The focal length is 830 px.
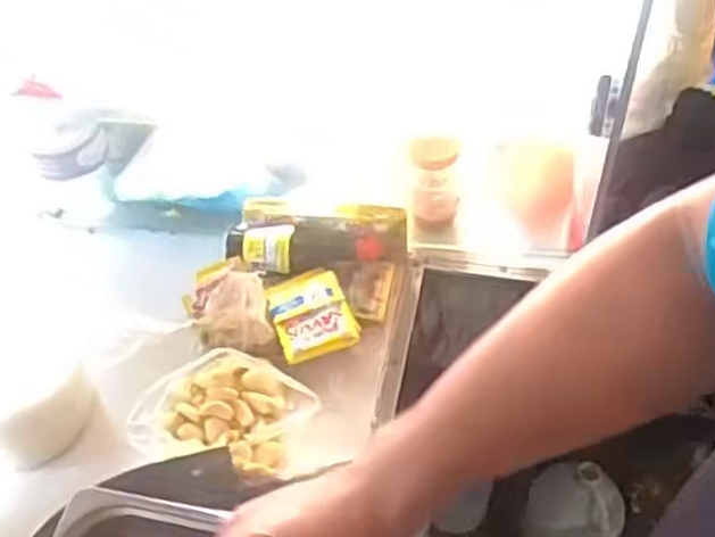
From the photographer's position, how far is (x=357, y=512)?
458mm

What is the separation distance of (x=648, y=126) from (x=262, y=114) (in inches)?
16.85

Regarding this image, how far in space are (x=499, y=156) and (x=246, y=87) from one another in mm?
255

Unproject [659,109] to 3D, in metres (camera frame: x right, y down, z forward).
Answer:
(0.329, -0.173, 0.906)

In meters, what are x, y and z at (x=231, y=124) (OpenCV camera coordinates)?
(-0.124, -0.141, 0.804)

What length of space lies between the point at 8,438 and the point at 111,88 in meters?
0.332

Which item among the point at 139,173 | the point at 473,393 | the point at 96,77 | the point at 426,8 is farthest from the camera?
the point at 139,173

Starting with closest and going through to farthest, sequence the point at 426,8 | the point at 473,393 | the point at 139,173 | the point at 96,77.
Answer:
the point at 473,393 → the point at 426,8 → the point at 96,77 → the point at 139,173

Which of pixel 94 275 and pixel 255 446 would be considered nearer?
pixel 255 446

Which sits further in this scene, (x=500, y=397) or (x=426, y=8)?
(x=426, y=8)

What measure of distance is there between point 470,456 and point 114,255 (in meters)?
0.580

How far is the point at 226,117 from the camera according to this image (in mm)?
797

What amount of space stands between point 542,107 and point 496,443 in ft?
1.301

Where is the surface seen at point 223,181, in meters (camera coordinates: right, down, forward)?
(-0.141, -0.091, 0.865)

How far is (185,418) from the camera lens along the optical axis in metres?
0.727

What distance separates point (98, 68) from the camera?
2.503 feet

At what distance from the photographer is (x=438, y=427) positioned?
18.04 inches

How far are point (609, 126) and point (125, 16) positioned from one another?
17.19 inches

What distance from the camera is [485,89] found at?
0.746m

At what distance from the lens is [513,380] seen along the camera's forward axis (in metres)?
0.455

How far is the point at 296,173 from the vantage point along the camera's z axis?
2.794 feet

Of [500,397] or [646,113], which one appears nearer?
[500,397]

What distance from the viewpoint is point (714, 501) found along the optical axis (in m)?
0.320
